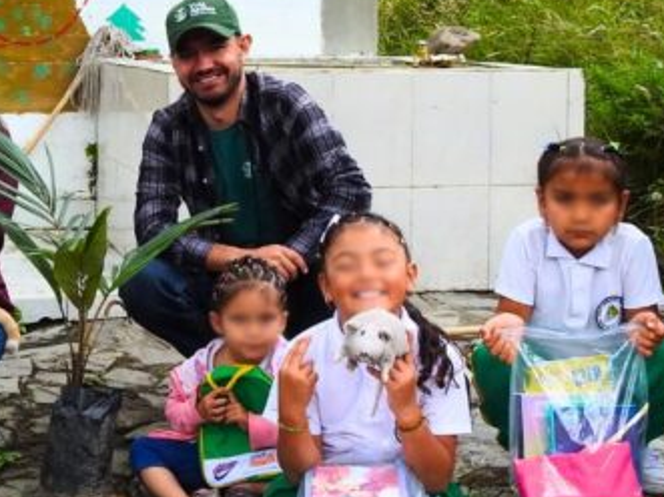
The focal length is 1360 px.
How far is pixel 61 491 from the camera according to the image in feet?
11.2

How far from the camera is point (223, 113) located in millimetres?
3845

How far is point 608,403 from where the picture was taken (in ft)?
10.8

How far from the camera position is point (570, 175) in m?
3.39

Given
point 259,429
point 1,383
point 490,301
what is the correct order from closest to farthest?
1. point 259,429
2. point 1,383
3. point 490,301

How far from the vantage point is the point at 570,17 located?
8.59 m

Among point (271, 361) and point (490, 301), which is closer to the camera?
point (271, 361)

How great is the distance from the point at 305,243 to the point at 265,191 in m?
0.26

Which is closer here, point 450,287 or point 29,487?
point 29,487

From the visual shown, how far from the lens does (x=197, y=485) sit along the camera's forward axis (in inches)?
136

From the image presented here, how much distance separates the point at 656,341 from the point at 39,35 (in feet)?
11.9

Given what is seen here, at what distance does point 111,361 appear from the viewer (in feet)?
15.6

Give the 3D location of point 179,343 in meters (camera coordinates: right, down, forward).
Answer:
(-0.44, 0.28, 3.96)

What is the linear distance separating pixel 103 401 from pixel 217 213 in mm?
558

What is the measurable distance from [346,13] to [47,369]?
2628 millimetres

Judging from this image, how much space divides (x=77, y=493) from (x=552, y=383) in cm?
118

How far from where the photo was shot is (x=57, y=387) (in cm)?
443

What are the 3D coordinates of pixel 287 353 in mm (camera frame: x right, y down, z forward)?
(-95, 215, 2846)

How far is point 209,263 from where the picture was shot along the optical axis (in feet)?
12.1

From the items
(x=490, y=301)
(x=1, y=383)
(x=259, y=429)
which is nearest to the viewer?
(x=259, y=429)

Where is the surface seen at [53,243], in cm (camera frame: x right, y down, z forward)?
(-70, -1, 338)

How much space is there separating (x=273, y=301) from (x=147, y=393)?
1.21 m
